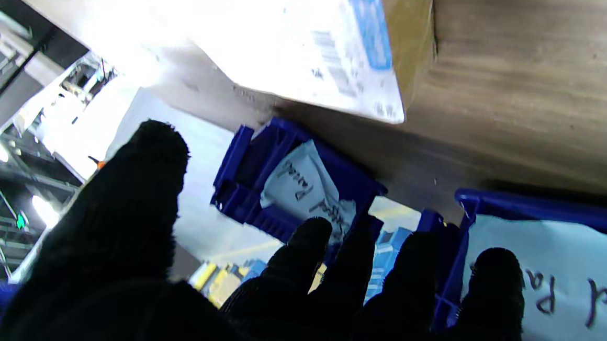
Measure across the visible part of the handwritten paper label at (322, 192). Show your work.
Physical size ≈ 12.1 cm
Edge pixels: (276, 168), (355, 209)
Size in pixels = √((355 − 276)² + (209 − 168)²) = 89 px
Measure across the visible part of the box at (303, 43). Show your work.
Physical size ≈ 13.4 cm
Edge pixels: (197, 43), (434, 43)
Size in pixels = 434 − 197 = 237 px
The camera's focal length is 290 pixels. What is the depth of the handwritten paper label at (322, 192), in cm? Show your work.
Depth = focal length × physical size ÷ size in pixels = 290 × 12.1 ÷ 89 = 39.4 cm
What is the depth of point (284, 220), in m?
0.356
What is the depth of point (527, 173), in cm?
21.0
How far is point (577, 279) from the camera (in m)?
0.183
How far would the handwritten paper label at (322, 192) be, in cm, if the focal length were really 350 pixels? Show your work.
Depth = focal length × physical size ÷ size in pixels = 350 × 12.1 ÷ 89 = 47.6 cm
